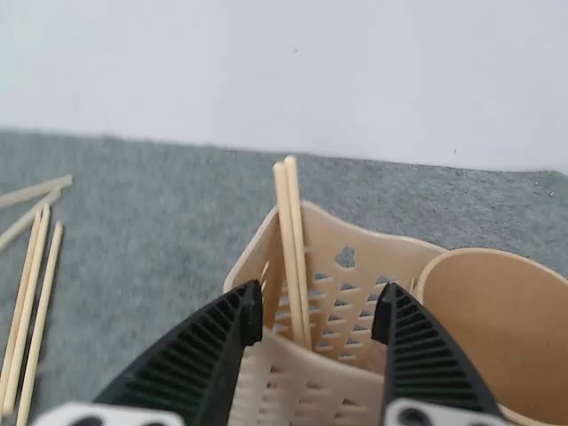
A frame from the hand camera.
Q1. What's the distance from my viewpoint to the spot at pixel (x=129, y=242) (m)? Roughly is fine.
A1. about 0.36 m

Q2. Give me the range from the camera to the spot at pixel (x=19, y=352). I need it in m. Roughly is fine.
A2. about 0.27 m

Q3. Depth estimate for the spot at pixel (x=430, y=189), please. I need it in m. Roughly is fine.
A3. about 0.48 m

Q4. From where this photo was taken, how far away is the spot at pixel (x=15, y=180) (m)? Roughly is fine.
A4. about 0.39 m

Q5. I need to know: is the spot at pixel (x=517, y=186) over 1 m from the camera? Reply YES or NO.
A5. NO

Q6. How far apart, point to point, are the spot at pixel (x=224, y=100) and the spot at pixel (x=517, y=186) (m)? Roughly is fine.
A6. about 0.38 m

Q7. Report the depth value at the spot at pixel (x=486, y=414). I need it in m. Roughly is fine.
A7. about 0.07 m

